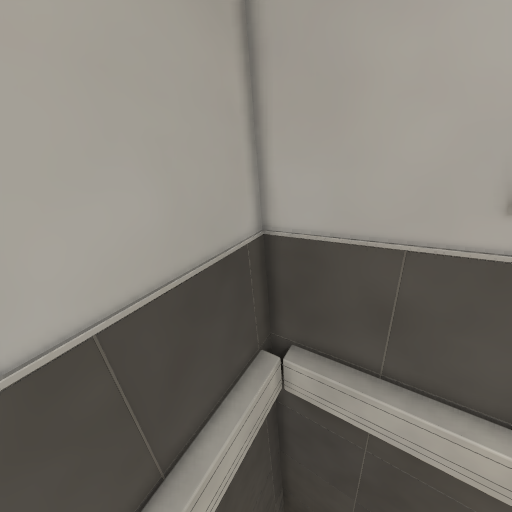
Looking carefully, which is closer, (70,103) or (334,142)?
(70,103)

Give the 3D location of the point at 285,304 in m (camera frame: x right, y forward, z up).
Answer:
(0.070, 0.523, -0.115)

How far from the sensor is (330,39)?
0.989 ft

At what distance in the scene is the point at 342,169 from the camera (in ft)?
1.161

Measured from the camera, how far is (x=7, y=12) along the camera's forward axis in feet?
0.503

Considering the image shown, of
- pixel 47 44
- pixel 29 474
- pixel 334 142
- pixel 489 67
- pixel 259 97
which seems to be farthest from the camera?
pixel 259 97

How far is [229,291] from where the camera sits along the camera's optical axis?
1.337ft

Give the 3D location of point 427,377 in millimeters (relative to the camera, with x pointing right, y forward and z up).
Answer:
(312, 403, -221)

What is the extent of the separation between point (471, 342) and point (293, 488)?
961 millimetres

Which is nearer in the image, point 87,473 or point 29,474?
point 29,474

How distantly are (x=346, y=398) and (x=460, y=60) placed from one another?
555mm

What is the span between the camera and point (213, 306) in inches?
14.80

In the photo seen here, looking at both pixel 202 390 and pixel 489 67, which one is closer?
pixel 489 67

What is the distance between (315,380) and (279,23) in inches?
25.30

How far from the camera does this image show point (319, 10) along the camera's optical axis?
296mm

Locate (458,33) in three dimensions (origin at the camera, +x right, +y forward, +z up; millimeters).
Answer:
(221, 242, 243)

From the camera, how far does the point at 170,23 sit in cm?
24.9

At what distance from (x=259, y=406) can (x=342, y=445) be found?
33.9cm

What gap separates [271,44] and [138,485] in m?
0.664

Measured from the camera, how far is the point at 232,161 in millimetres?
370

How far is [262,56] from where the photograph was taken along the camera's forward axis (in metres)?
0.354

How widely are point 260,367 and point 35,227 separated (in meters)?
0.467

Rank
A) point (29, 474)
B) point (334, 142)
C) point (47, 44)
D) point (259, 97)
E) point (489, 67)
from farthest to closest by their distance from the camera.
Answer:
point (259, 97)
point (334, 142)
point (489, 67)
point (29, 474)
point (47, 44)
